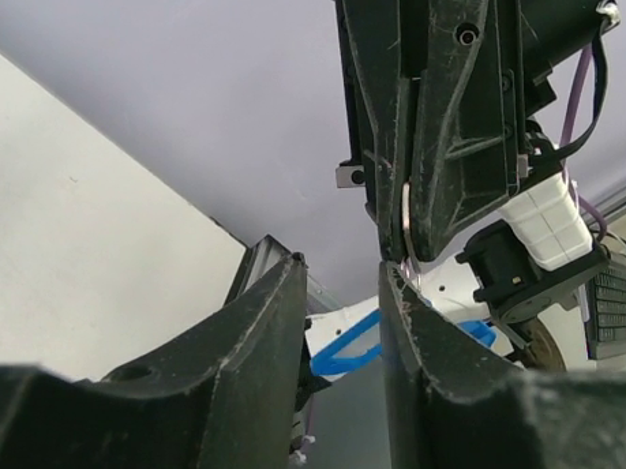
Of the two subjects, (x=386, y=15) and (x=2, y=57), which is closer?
(x=386, y=15)

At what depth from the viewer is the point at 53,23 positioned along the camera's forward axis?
2.453ft

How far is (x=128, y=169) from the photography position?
776 mm

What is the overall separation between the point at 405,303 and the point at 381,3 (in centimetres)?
12.4

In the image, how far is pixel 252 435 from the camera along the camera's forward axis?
0.278 ft

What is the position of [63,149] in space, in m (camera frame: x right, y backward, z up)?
(-0.320, -0.711, 0.111)

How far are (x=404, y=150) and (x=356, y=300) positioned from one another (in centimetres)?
81.8

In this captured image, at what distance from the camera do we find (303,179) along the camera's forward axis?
0.835m

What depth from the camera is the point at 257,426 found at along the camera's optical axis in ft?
0.289

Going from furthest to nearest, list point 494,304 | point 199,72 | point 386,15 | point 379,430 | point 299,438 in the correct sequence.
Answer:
1. point 379,430
2. point 199,72
3. point 299,438
4. point 494,304
5. point 386,15

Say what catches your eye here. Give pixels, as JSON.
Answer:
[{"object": "thin silver keyring", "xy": [404, 222]}]

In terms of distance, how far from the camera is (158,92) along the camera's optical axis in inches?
30.92

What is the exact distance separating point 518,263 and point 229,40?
18.89 inches

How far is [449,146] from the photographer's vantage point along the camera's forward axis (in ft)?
0.587

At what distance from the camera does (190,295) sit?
0.728m

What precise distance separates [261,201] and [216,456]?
0.810 m

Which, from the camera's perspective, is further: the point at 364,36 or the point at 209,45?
the point at 209,45

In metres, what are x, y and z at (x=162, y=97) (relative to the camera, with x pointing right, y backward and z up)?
(-0.217, -0.790, 0.200)
